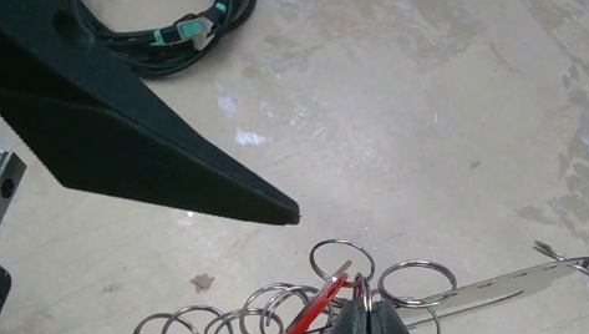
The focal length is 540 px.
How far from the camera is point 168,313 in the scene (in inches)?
16.39

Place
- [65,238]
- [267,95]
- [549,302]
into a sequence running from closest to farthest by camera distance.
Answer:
[549,302], [65,238], [267,95]

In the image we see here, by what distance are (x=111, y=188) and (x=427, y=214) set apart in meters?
0.310

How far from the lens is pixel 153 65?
0.477m

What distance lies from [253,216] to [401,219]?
0.924 feet

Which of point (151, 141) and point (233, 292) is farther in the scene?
point (233, 292)

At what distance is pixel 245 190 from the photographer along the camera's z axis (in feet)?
0.515

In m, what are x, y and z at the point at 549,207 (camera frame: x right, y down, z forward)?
(0.215, 0.034, 0.429)

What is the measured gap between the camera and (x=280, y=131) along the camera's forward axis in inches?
18.32

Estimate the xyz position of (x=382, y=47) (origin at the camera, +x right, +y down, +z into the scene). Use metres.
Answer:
(0.081, -0.107, 0.491)

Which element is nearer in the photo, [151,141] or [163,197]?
[151,141]

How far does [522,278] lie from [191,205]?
329mm

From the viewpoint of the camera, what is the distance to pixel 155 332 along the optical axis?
0.412 metres

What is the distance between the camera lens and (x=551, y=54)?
48.2 centimetres

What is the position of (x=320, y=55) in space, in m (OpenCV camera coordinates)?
(0.025, -0.098, 0.490)

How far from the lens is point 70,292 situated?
426mm

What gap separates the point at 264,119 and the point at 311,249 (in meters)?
0.120

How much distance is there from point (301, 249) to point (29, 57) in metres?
0.322

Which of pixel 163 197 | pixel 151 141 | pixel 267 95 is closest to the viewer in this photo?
pixel 151 141

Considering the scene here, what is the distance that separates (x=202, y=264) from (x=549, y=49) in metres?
0.365

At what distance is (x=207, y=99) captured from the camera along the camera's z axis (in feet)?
1.573

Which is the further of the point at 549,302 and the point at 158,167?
the point at 549,302

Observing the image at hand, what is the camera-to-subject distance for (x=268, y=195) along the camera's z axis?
0.523 feet
